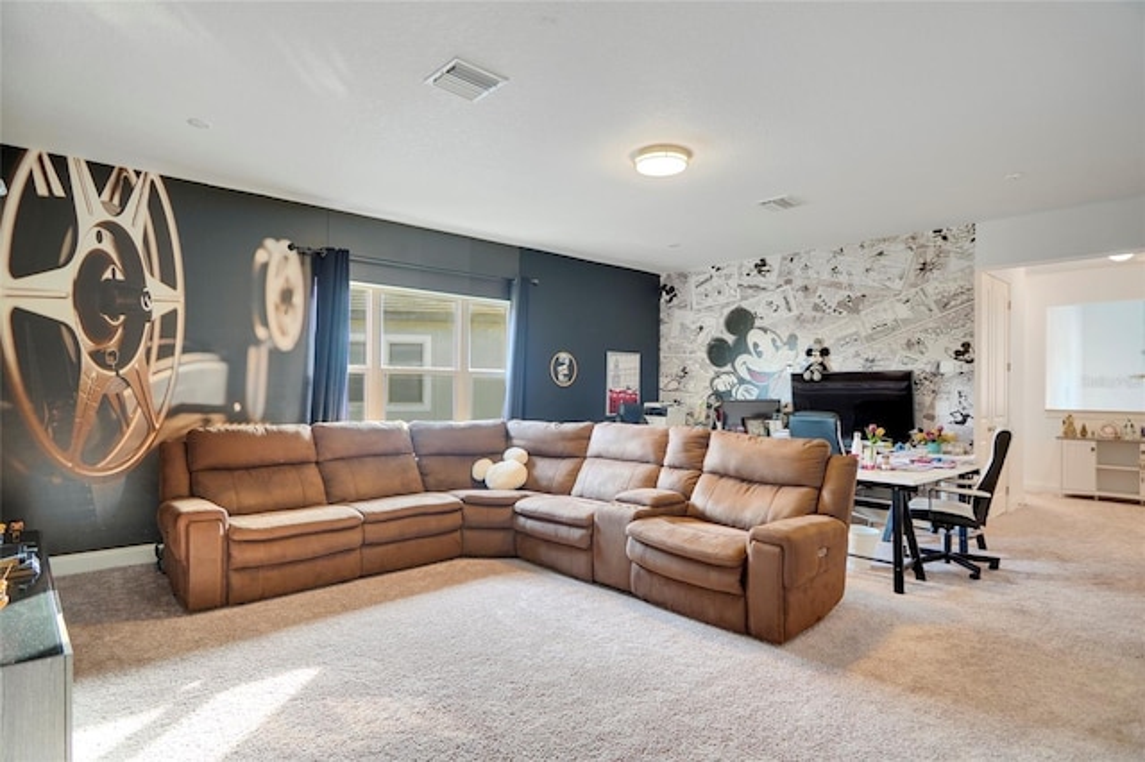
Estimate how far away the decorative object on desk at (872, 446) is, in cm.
447.3
